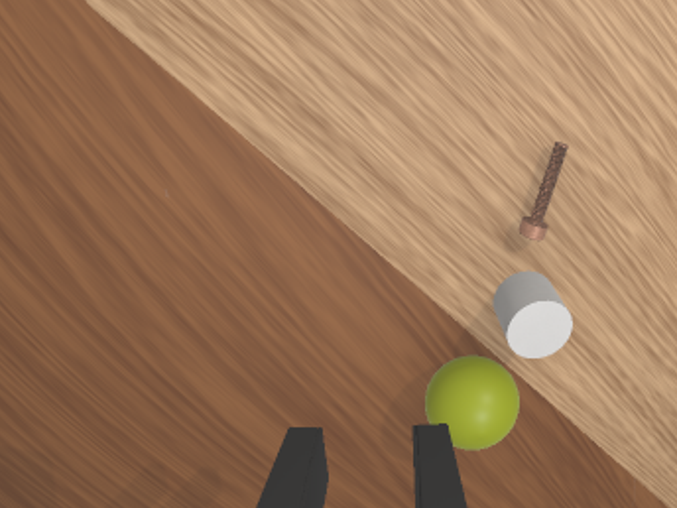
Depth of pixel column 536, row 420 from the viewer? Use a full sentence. The distance between the lens and pixel column 536, row 420 is 26.6 cm.
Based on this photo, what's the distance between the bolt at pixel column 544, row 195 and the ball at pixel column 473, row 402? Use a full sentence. distance from the bolt at pixel column 544, row 195 to the ball at pixel column 473, row 402 is roughly 8.9 cm
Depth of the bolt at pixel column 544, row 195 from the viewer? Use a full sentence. Relative to the camera, the bolt at pixel column 544, row 195 sits at a depth of 20.5 cm.
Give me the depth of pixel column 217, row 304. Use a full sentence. From where the picture was taken, pixel column 217, row 304 is about 23.9 cm away.
